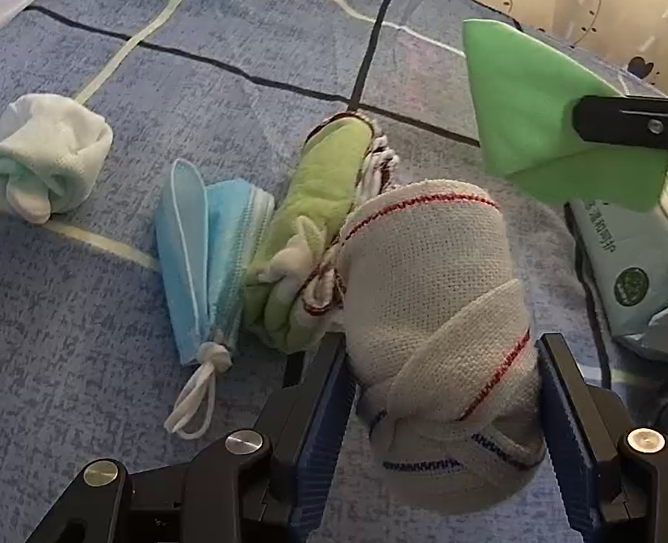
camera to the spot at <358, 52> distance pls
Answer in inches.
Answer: 14.2in
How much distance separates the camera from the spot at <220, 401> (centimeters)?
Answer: 18.7cm
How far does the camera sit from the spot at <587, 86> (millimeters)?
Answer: 167mm
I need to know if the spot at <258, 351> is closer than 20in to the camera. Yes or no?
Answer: yes
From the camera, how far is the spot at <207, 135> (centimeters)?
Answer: 26.8cm
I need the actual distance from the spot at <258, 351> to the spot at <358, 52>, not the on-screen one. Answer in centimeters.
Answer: 26.1cm
